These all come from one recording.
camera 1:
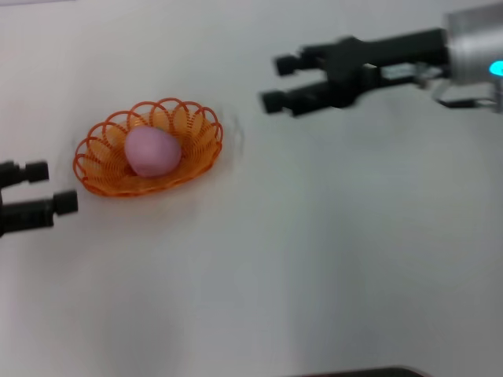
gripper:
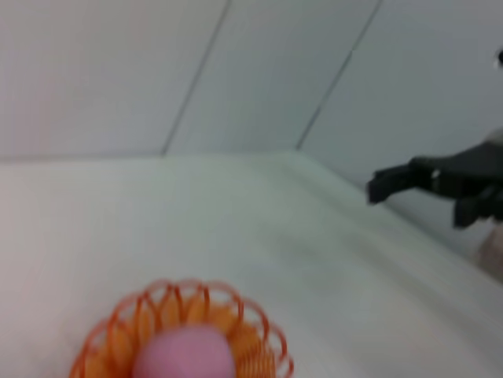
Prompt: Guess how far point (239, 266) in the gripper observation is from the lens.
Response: 516 millimetres

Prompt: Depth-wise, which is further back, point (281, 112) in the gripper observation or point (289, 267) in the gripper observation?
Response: Point (281, 112) in the gripper observation

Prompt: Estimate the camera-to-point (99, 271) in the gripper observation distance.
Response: 420 millimetres

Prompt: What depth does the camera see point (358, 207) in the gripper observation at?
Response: 833 millimetres

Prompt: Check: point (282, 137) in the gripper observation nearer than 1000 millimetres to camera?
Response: Yes

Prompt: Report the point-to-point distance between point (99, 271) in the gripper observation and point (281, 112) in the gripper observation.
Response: 482 millimetres

